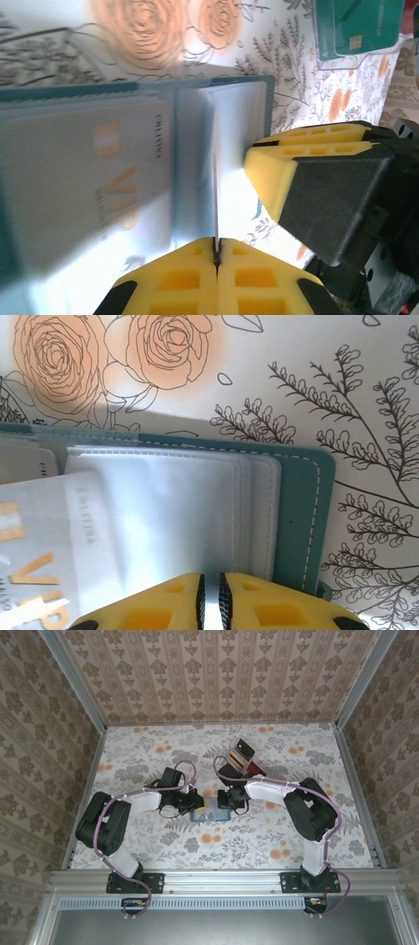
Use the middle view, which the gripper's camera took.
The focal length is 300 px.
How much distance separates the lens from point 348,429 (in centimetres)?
7.6

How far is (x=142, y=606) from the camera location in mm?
70

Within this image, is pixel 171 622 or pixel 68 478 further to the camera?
pixel 68 478

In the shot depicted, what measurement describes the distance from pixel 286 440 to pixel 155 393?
4.2 cm

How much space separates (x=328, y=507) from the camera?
8.1cm

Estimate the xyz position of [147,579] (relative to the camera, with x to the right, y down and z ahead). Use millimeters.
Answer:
(-20, 35, 98)

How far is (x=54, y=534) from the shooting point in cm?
9.1

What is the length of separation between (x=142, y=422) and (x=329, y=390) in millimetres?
57

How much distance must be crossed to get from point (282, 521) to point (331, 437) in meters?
0.03

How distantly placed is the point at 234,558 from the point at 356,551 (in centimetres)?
3.5

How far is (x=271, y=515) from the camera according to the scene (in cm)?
8.2

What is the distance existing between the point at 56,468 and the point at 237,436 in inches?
2.43

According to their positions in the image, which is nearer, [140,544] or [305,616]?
[305,616]

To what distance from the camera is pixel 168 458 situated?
84 millimetres

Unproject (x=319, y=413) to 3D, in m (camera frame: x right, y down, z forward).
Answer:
(0.029, -0.015, 0.078)

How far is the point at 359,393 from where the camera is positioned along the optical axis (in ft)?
0.24

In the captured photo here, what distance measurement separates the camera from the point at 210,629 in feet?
0.33

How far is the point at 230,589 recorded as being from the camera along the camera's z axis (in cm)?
7.7

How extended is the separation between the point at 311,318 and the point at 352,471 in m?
0.04

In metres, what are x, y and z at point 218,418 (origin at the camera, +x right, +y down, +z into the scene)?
(0.003, -0.016, 0.087)
